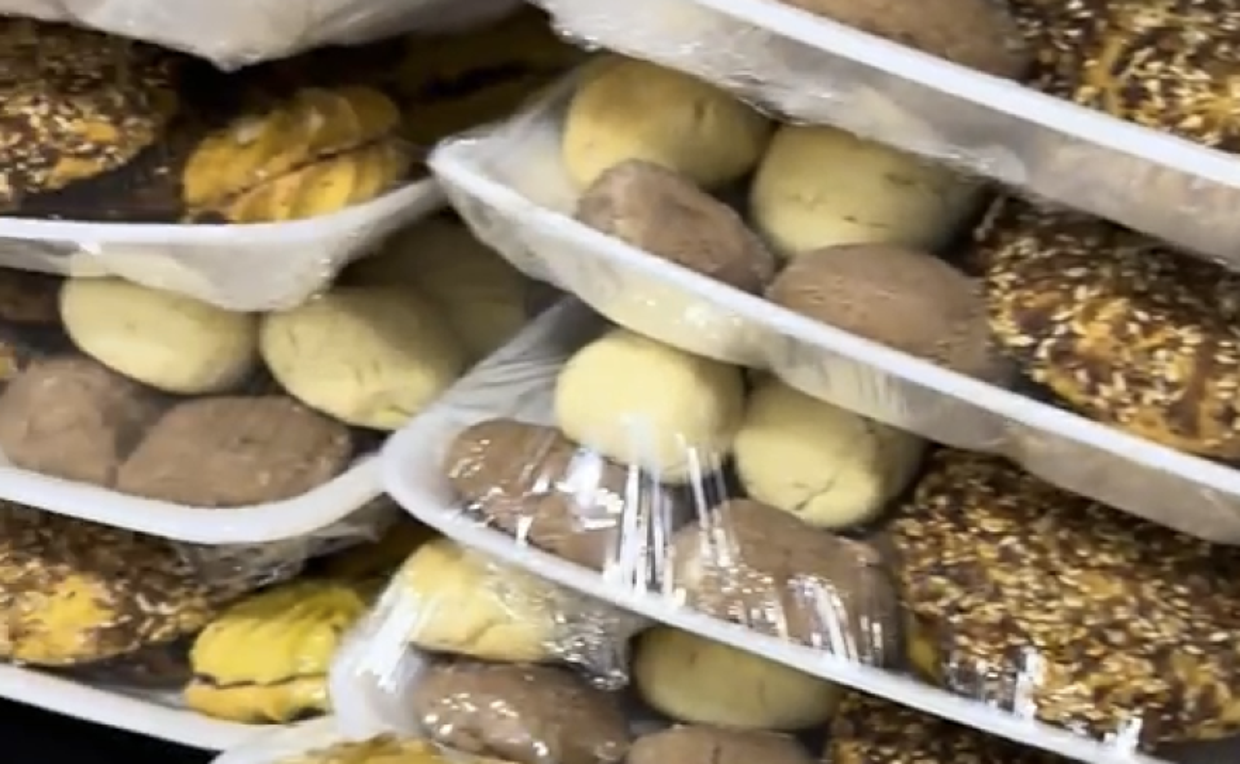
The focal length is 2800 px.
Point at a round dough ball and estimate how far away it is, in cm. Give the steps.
Location: (854, 193)
Opposite edges: (755, 185), (975, 205)
Size in pixels = √((975 - 755)² + (205 - 185)²) = 221 px
Actual size ≈ 4.7 cm
Distance = focal length × actual size / size in pixels = 2800 × 4.7 / 221 = 59.5 cm
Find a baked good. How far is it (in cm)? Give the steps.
Location: (894, 303)
Opposite edges: (789, 267), (1006, 368)
Size in pixels = √((1006 - 789)² + (368 - 267)²) = 239 px
Actual size ≈ 4.9 cm
Distance = focal length × actual size / size in pixels = 2800 × 4.9 / 239 = 57.4 cm
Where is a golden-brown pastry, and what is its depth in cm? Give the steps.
Location: (272, 651)
Opposite edges: (195, 709), (360, 588)
Size in pixels = √((360 - 195)² + (709 - 588)²) = 205 px
Actual size ≈ 4.9 cm
Distance = focal length × actual size / size in pixels = 2800 × 4.9 / 205 = 66.9 cm
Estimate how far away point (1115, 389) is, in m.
0.56
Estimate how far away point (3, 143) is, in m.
0.64
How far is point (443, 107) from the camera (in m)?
0.70
